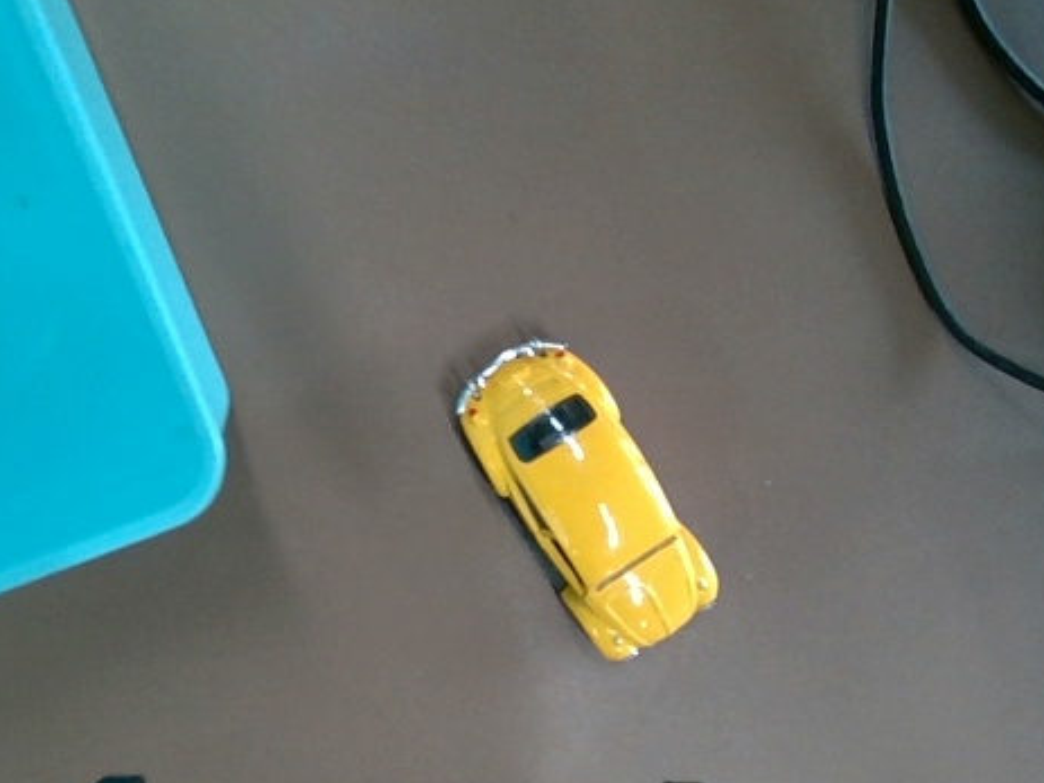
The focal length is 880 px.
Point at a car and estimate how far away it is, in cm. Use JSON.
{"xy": [589, 497], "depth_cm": 25.9}
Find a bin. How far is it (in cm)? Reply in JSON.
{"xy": [82, 391], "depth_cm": 26.3}
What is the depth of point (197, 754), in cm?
29.1
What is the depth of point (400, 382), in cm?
27.8
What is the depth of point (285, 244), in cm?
26.5
